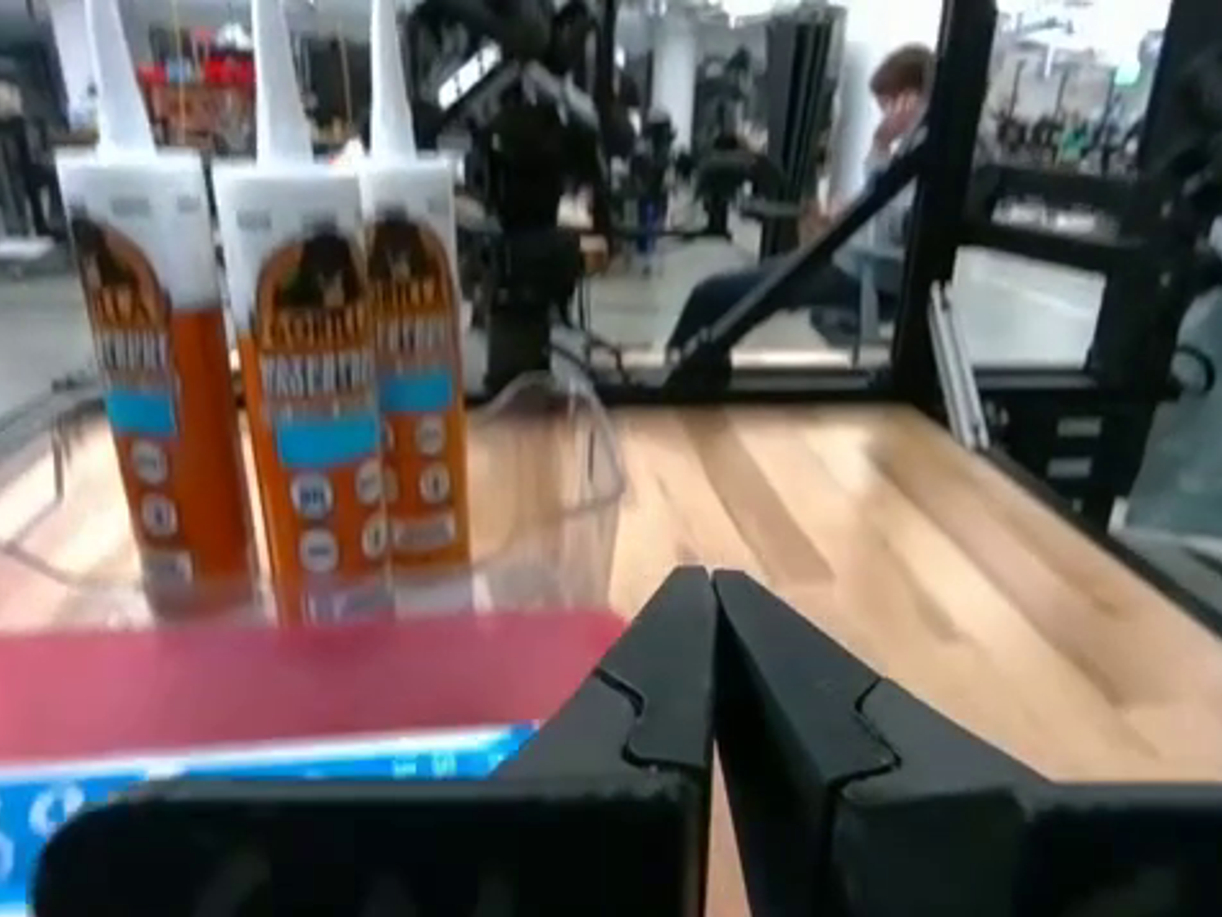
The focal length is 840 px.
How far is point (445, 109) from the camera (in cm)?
54.9
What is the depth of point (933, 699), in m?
0.392
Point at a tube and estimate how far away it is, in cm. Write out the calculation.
Pixel: (291, 206)
Edges: (235, 318), (365, 303)
Size in pixels = √((365 - 235)² + (318 - 303)²) = 131 px
Physical size ≈ 4.5 cm
Depth = focal length · physical size / size in pixels = 840 · 4.5 / 131 = 28.9 cm
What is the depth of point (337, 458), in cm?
32.0
